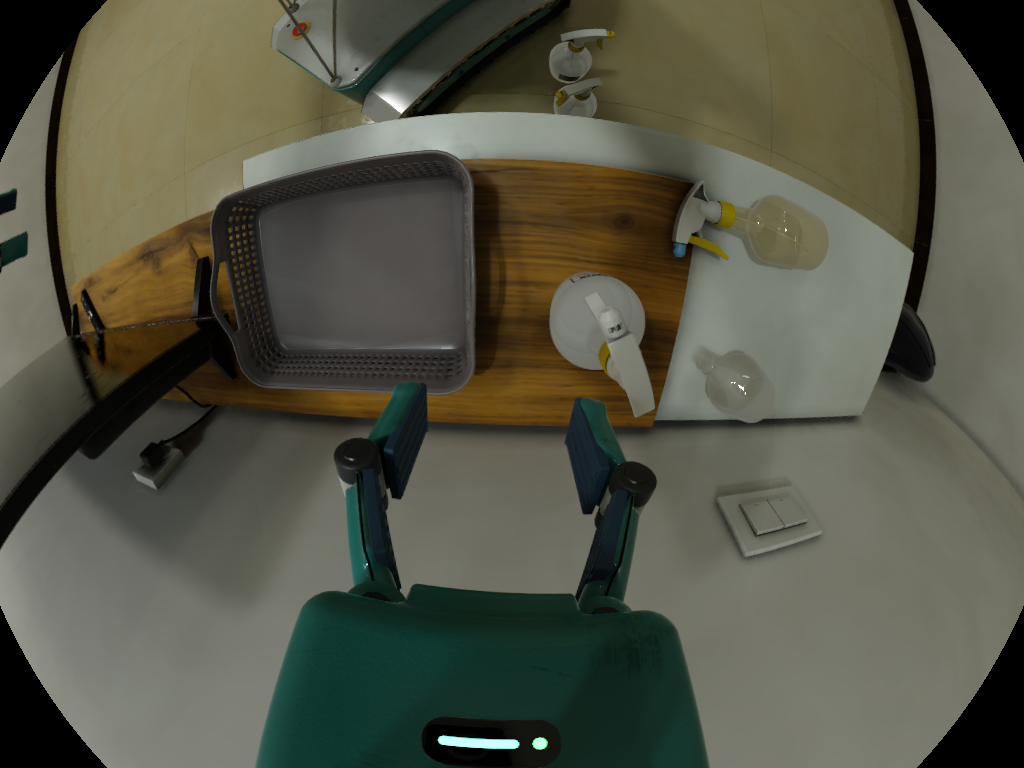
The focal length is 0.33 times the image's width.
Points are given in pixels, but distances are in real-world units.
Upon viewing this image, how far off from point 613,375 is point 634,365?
0.047 metres

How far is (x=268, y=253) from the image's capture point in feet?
1.149

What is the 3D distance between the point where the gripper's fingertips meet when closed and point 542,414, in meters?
0.342

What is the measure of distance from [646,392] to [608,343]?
0.051 metres

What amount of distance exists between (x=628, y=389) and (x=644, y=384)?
12mm

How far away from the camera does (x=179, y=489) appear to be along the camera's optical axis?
309mm

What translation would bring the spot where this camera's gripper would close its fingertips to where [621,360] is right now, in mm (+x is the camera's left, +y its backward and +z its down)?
(-72, -62, -33)

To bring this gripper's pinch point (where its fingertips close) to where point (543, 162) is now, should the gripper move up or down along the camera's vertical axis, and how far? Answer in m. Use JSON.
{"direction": "up", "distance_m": 0.259}

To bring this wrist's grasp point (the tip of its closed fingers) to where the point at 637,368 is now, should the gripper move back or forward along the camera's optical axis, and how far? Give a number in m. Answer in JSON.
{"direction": "forward", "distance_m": 0.066}

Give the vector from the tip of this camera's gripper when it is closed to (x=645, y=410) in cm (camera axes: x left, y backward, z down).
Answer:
(-10.6, -10.5, 0.2)

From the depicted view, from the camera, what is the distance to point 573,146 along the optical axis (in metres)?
0.313

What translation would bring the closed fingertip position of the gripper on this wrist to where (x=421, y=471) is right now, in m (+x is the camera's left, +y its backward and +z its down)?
(0.110, -0.275, 0.094)

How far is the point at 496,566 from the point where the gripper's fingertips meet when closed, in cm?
22.9

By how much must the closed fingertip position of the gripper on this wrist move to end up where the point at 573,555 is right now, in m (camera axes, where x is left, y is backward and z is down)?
(-0.068, -0.174, 0.157)

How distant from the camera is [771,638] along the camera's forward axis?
190mm

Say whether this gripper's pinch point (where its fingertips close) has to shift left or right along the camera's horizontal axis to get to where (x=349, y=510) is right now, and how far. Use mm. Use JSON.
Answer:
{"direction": "left", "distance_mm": 41}

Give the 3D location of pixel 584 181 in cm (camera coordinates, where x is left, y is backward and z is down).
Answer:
(-8.0, -32.0, -22.4)

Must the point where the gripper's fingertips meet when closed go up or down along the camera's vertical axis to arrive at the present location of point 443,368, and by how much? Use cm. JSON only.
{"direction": "up", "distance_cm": 3.7}

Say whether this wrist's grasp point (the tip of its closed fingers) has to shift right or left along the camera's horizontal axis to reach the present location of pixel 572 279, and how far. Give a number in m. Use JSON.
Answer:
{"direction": "right", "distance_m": 0.068}

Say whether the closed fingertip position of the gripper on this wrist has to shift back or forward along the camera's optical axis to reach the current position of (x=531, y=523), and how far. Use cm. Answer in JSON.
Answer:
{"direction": "forward", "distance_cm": 21.2}
